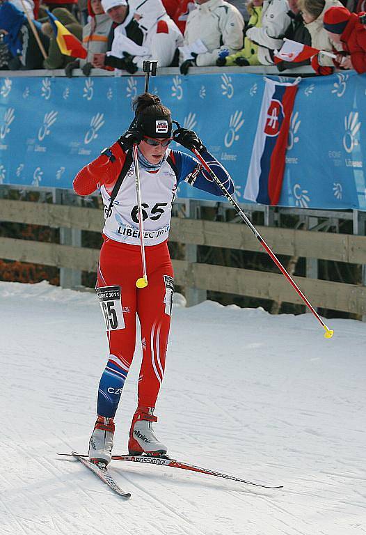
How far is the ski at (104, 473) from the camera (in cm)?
907.8
